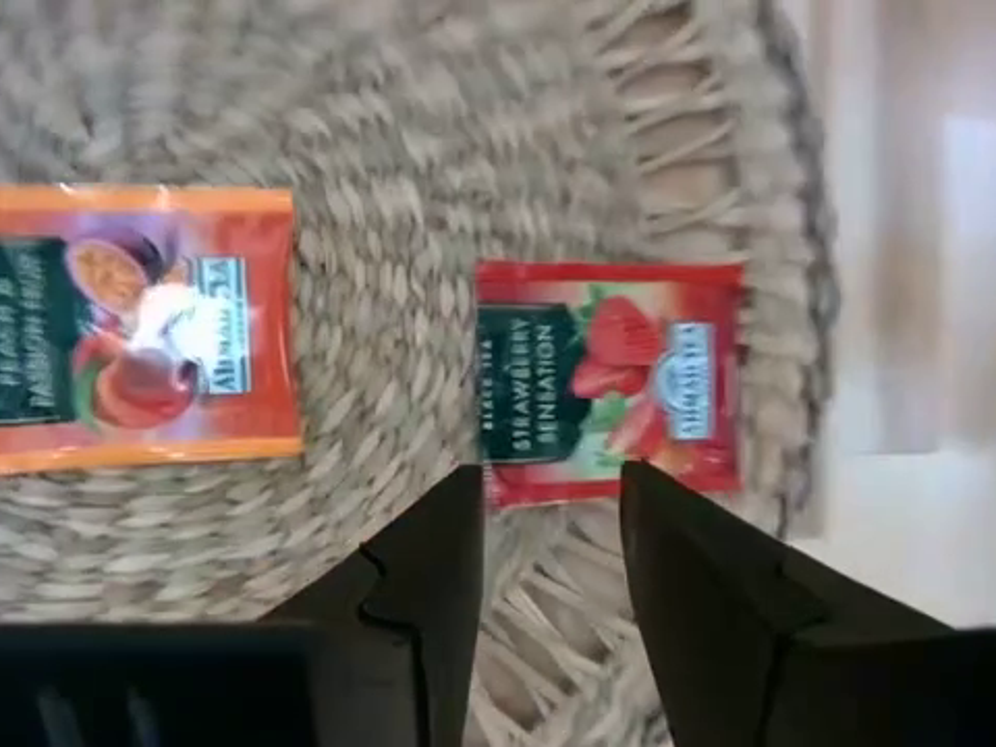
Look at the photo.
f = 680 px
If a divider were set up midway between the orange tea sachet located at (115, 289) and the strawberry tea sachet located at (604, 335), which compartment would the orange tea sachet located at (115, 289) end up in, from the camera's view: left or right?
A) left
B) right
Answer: A) left
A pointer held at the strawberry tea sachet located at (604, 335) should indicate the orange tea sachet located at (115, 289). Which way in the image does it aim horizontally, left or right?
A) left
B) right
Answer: A) left
